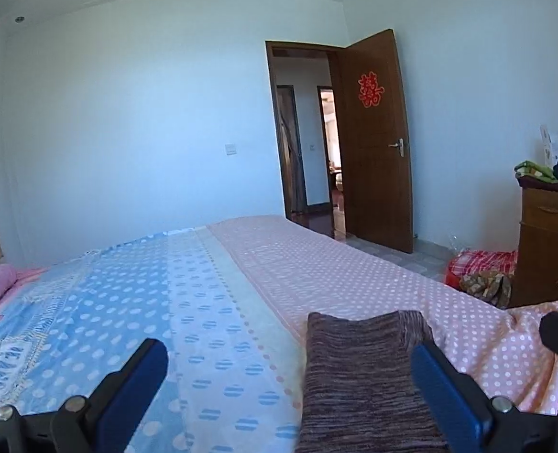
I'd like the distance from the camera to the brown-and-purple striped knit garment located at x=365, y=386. around 33 centimetres
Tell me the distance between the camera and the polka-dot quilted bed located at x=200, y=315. around 62 centimetres
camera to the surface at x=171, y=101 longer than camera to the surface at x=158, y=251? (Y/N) Y
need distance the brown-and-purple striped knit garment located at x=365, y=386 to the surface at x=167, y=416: around 28 centimetres
